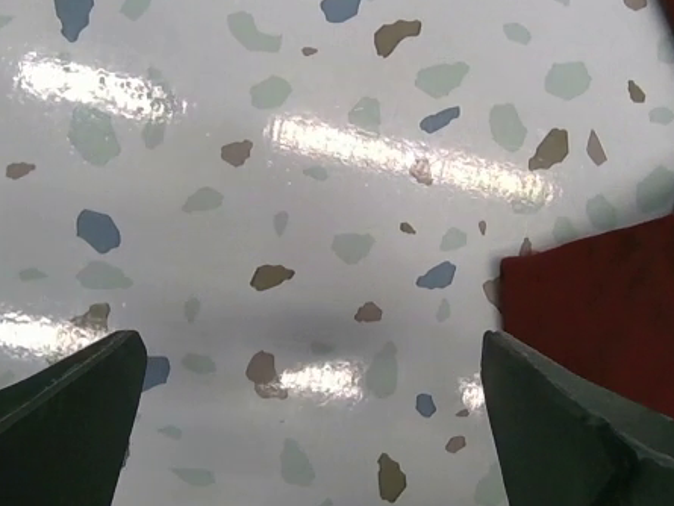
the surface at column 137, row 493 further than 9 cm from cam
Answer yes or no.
Yes.

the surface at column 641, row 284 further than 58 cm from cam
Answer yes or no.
No.

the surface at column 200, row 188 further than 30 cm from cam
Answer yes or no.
No.

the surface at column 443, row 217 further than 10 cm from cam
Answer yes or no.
Yes.

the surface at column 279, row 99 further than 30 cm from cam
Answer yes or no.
No.

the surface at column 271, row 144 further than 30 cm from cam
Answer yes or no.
No.

